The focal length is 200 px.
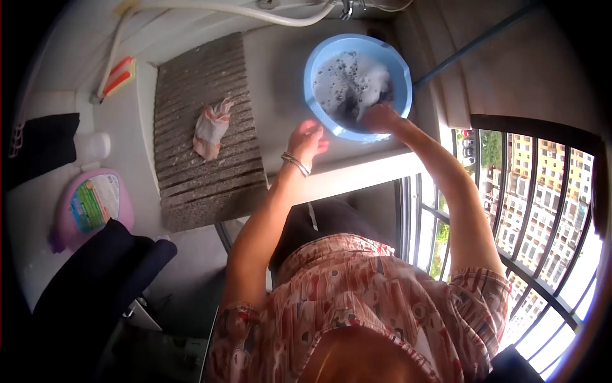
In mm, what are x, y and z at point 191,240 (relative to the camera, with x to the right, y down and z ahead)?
(-904, 380, 1309)

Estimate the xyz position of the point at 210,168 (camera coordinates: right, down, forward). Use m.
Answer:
(-0.209, -0.049, 0.390)

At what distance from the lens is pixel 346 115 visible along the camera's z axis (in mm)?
464

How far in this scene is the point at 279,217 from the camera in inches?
12.99

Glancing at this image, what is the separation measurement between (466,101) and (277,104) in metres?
0.49

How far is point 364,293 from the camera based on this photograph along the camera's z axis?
0.665 ft

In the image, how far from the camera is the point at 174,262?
129.9 cm

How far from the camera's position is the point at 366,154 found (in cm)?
52.3

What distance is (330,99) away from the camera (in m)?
0.46

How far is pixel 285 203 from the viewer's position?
33.3cm

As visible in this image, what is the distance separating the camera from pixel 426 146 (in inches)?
12.35

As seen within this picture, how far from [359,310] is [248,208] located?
0.982 ft

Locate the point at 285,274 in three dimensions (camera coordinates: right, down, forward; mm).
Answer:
(-47, 178, 392)

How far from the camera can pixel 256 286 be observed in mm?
258
